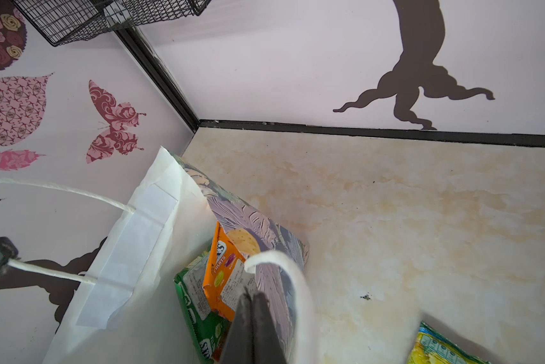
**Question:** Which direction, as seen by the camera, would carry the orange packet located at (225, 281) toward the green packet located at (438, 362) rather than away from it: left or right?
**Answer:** Right

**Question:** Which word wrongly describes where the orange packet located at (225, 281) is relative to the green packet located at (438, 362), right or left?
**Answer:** Right

